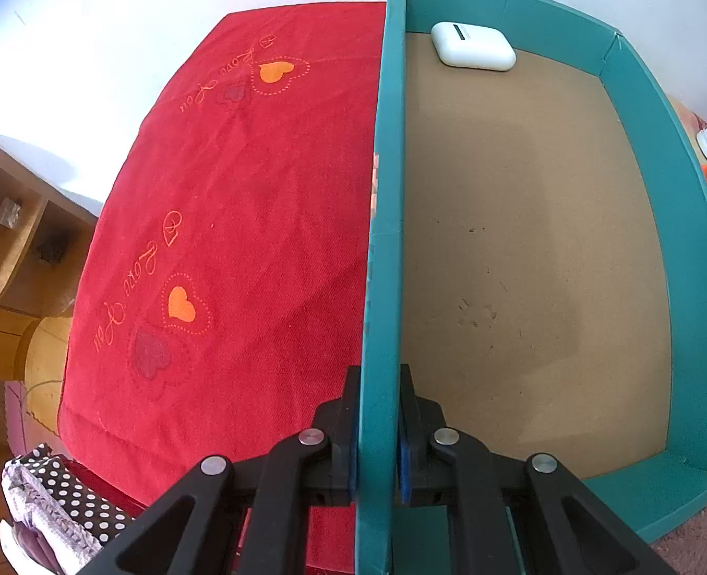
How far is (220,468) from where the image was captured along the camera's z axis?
0.209 feet

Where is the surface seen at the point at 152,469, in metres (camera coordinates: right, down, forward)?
(-0.111, 0.097, 0.127)

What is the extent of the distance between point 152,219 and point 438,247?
161 millimetres

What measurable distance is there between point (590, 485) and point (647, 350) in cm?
8.2

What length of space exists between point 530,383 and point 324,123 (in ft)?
0.563

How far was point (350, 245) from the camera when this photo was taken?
0.477 ft

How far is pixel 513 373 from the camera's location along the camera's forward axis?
4.96 inches

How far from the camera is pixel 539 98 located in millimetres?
161

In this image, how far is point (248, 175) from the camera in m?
0.160

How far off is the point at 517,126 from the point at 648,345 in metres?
0.151

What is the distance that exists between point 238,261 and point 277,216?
29 millimetres

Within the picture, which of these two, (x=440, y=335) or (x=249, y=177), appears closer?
(x=440, y=335)

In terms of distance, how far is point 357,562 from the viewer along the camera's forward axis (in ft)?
0.219

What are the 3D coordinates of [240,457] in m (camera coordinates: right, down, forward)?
(-0.054, 0.078, 0.127)

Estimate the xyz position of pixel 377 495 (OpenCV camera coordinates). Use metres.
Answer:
(0.006, 0.056, 0.073)

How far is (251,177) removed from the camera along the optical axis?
15.9 cm

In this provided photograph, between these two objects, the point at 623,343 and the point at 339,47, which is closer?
the point at 623,343

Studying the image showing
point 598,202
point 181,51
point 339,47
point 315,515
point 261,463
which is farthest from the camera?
point 181,51

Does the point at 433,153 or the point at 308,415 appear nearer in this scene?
the point at 308,415

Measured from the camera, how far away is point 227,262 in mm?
149

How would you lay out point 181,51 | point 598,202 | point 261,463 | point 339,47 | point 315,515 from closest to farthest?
point 261,463
point 315,515
point 598,202
point 339,47
point 181,51

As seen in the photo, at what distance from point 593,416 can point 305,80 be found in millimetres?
256

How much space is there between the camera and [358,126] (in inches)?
6.36
